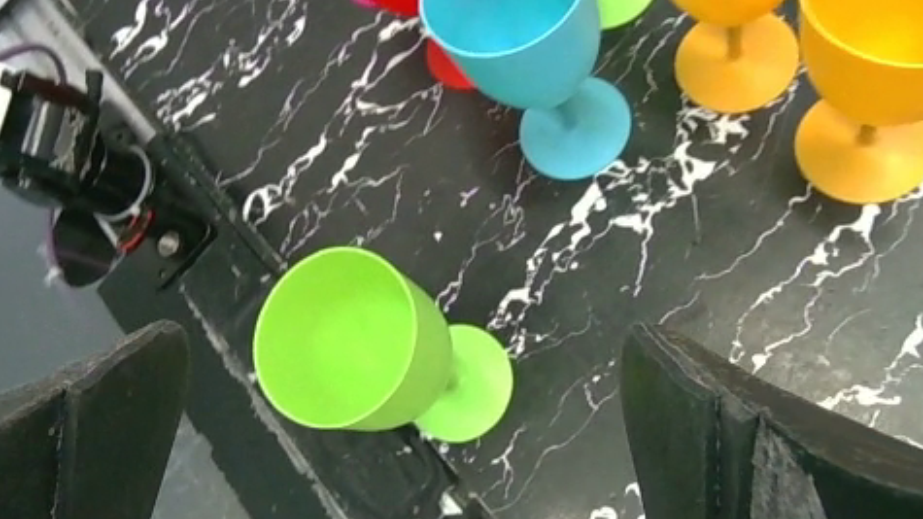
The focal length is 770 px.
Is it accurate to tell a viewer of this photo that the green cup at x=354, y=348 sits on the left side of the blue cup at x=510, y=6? yes
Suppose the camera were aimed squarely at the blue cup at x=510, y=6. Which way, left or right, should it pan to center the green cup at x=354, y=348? left
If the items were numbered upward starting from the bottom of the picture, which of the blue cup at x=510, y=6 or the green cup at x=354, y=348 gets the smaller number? the green cup
